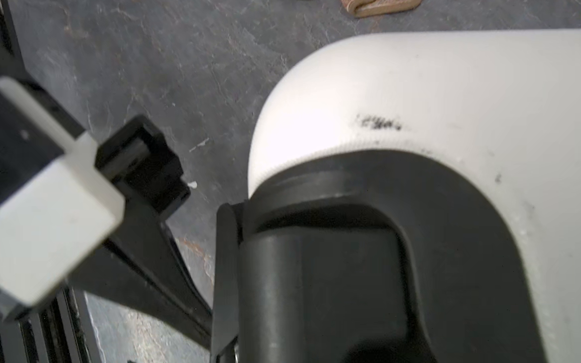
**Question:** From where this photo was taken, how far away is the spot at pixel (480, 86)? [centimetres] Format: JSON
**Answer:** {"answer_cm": 10.0}

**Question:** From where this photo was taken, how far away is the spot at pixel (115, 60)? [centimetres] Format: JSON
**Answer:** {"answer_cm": 42.9}

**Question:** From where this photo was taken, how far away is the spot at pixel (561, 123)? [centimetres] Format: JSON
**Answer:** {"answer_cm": 9.5}

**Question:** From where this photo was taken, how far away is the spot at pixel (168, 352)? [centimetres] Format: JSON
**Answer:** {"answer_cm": 30.2}

